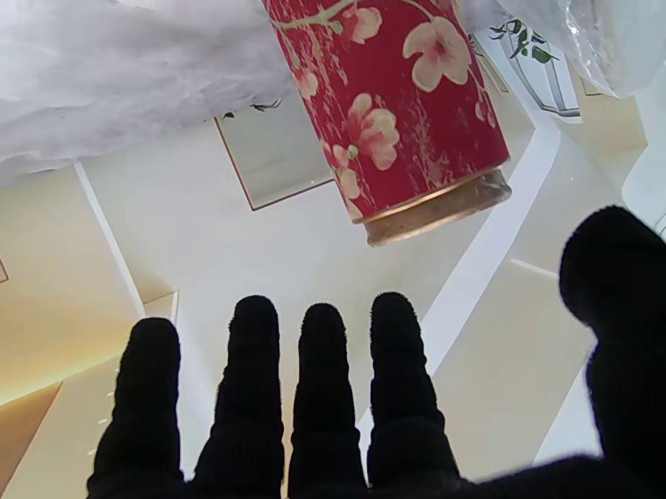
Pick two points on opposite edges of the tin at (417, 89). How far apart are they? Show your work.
Physical size ≈ 9.6 cm
Edges: (313, 126), (478, 68)
Size in pixels = √((478 - 313)² + (126 - 68)²) = 175 px
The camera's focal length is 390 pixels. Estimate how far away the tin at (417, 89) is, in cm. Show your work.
Distance = focal length × physical size / size in pixels = 390 × 9.6 / 175 = 21.4 cm
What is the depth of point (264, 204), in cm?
50.0
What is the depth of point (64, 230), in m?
0.450
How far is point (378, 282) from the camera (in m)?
0.525
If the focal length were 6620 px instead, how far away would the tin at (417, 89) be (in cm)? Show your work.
Distance = focal length × physical size / size in pixels = 6620 × 9.6 / 175 = 363.2 cm
